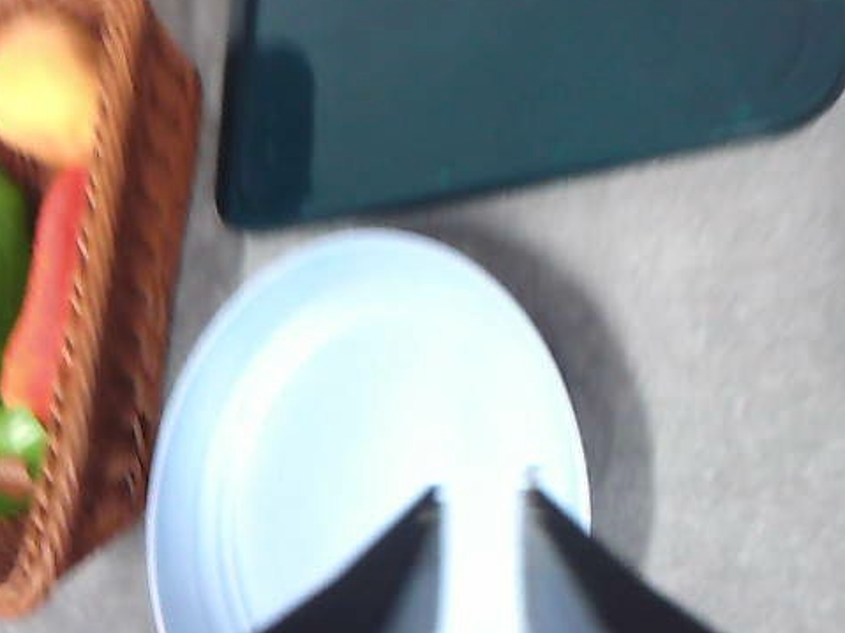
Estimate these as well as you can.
Counting pixel columns from the left edge, does the carrot @ (43, 286) come after the middle column? no
If a hand at the photo's centre retreats from the carrot @ (43, 286), does it go left or right? right
A vertical line starts at the photo's centre and slides sideways. To reach a side edge without ever crossing the basket @ (142, 267), which way should it slide, left or right? right
Which half of the photo should I crop off to keep the part of the basket @ (142, 267), right or left? right
